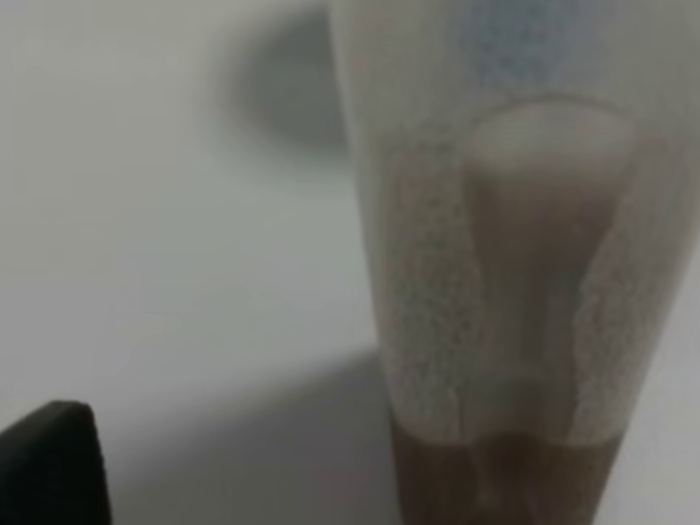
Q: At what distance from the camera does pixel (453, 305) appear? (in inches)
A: About 3.8 in
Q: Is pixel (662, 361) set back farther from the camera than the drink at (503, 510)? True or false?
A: True
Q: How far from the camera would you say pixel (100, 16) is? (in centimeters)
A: About 28.8 cm
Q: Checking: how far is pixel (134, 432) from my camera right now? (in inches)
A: About 7.4 in
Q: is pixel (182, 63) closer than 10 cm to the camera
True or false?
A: False
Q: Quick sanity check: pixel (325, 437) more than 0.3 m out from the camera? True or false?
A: False
